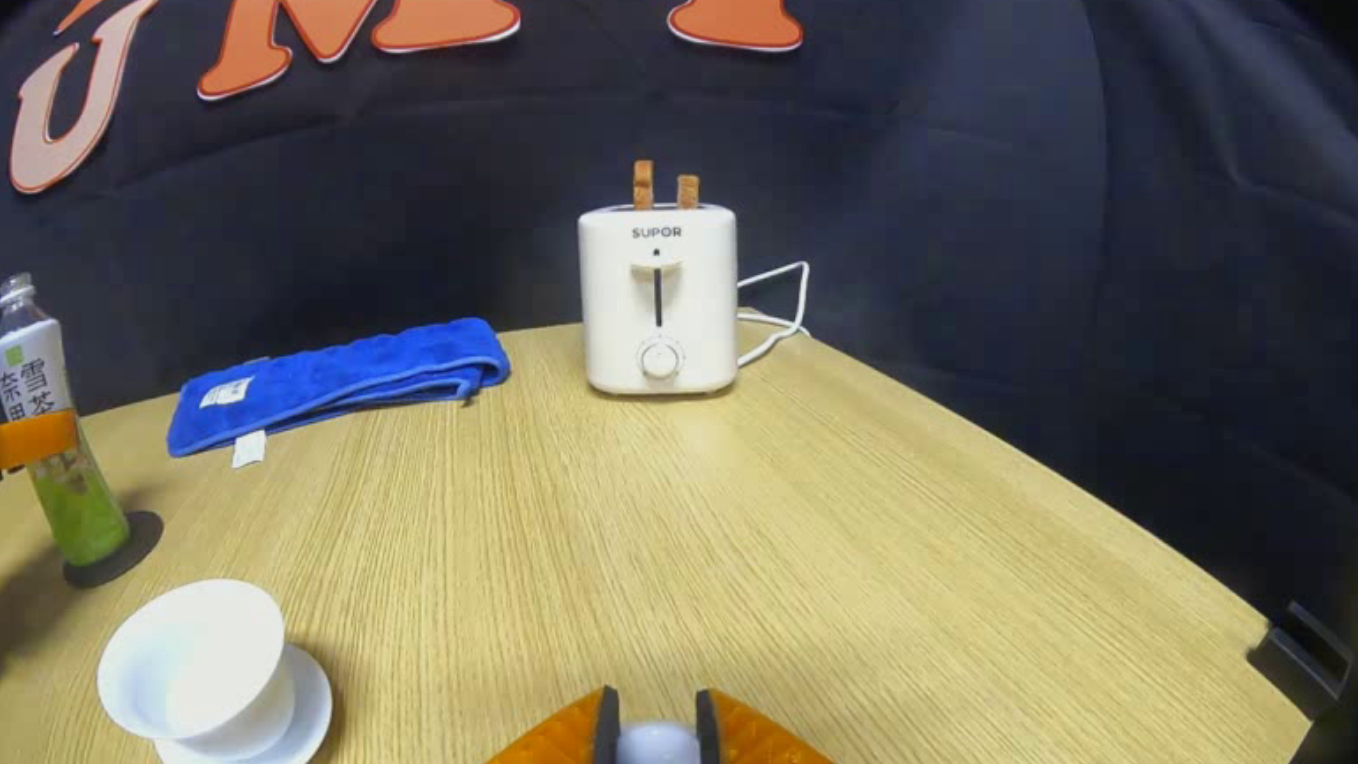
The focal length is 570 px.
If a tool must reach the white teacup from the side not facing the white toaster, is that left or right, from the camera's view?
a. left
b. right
a
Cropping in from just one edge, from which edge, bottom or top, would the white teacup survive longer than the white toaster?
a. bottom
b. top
b
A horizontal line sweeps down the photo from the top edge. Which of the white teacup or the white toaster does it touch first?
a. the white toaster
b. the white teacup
a
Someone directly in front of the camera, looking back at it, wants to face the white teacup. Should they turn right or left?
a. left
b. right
b
